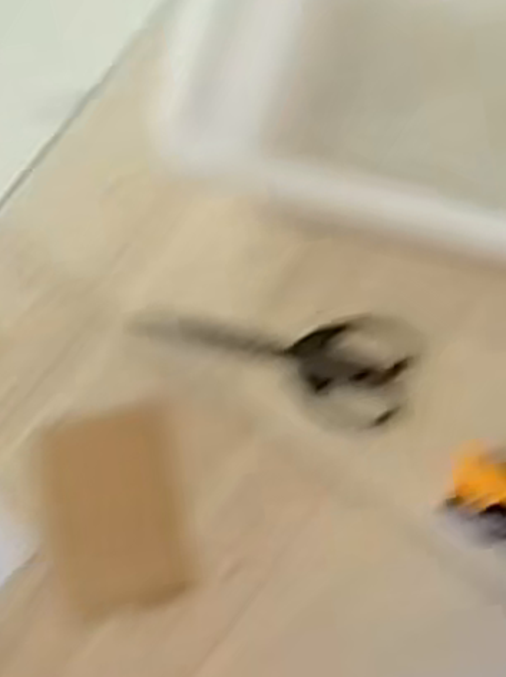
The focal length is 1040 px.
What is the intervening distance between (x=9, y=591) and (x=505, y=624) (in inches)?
13.79

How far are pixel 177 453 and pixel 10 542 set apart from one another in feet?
0.447

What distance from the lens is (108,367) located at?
784mm

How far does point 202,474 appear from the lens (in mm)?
754

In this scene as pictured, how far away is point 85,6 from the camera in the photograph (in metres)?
0.836

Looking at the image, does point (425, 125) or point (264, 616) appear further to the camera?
point (425, 125)

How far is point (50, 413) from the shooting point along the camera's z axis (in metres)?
0.777

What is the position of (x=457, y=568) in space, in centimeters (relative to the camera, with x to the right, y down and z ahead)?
(14.0, 15.7, 69.7)

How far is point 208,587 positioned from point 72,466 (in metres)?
0.134

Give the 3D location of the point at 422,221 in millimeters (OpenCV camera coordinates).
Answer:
(124, -85, 776)

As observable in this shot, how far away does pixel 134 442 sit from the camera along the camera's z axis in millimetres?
765

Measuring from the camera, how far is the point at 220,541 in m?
0.740

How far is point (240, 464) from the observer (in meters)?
0.753

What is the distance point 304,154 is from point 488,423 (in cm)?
24.3

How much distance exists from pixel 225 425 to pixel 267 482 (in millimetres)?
53

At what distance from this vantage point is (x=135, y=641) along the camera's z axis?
723 millimetres

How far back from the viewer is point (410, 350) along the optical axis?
2.480 ft

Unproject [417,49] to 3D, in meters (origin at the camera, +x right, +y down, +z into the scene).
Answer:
(0.123, -0.212, 0.797)

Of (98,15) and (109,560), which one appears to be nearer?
(109,560)

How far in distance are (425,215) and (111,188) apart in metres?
0.239

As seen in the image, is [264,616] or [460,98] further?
[460,98]
